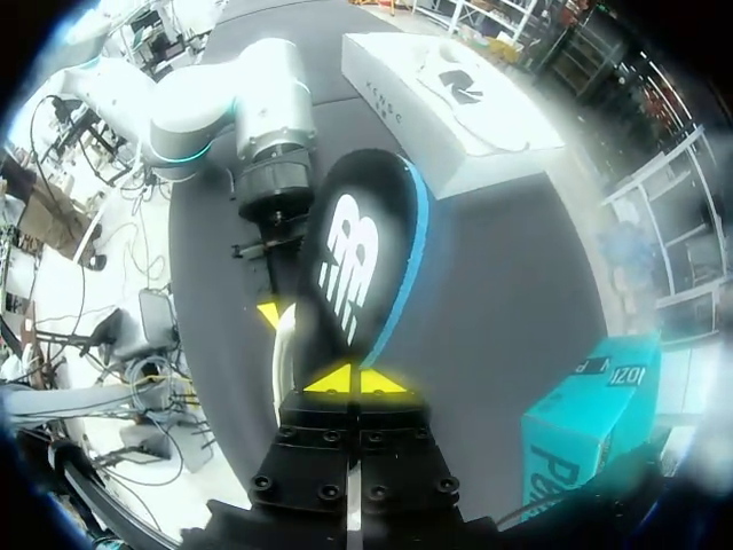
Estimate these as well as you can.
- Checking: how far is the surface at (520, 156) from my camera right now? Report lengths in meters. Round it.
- 0.26 meters
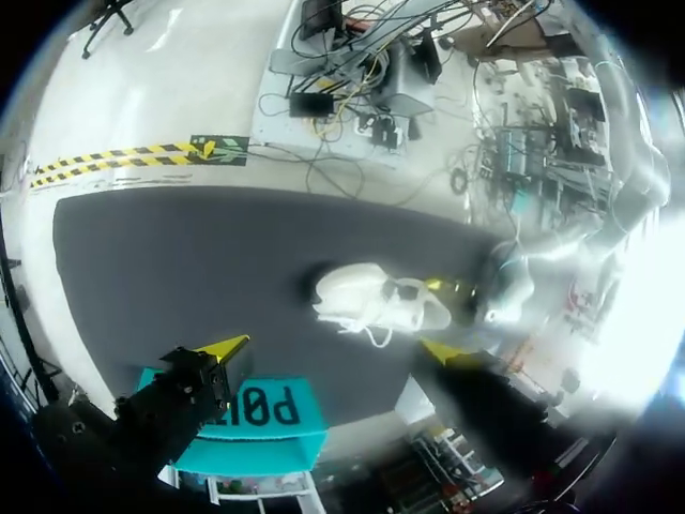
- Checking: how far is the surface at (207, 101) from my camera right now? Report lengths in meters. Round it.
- 0.75 meters
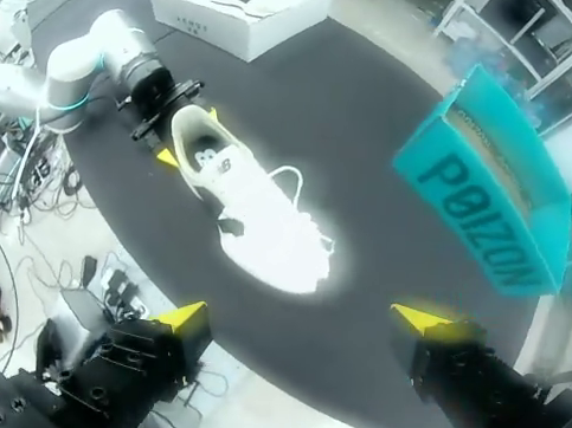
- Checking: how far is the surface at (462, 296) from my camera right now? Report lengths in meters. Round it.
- 0.36 meters
